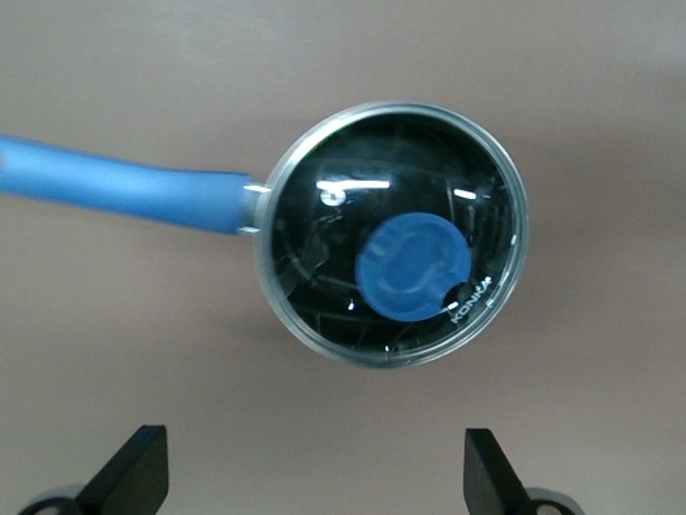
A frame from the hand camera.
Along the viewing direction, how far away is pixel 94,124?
35.4 centimeters
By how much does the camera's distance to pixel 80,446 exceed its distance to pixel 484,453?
29.2 centimeters
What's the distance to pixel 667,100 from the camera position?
40.0 centimeters
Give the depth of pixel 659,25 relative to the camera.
38.2 centimeters
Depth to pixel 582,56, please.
38.2 centimeters
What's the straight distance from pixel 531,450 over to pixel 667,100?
33.3 centimeters
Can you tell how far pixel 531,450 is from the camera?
48.2 centimeters
